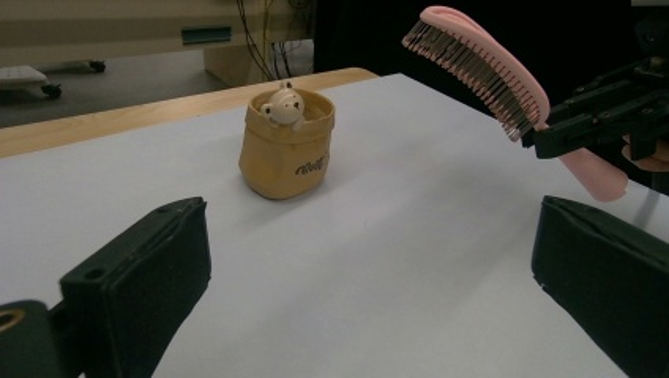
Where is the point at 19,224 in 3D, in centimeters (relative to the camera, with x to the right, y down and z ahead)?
(-23.2, 2.6, 25.1)

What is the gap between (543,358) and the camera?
23.0cm

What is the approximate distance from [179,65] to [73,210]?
208.0 centimetres

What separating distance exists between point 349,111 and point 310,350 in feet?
1.163

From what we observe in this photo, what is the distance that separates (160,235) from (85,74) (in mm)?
2200

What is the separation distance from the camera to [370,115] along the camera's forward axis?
1.608 feet

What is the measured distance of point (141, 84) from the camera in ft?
5.855

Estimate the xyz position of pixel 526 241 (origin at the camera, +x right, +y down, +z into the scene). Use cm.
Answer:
(18.1, 5.0, 32.3)

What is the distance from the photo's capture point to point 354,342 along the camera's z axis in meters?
0.219

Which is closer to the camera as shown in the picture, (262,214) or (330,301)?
(330,301)

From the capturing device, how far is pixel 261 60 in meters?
1.649

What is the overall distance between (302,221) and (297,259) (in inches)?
1.69

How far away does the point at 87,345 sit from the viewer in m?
0.057

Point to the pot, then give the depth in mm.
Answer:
(287,155), 285 mm

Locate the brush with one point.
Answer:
(474, 63)

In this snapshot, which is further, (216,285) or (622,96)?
(622,96)

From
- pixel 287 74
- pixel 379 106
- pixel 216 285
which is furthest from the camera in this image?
pixel 287 74

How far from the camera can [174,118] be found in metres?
0.436

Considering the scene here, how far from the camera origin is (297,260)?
265 mm
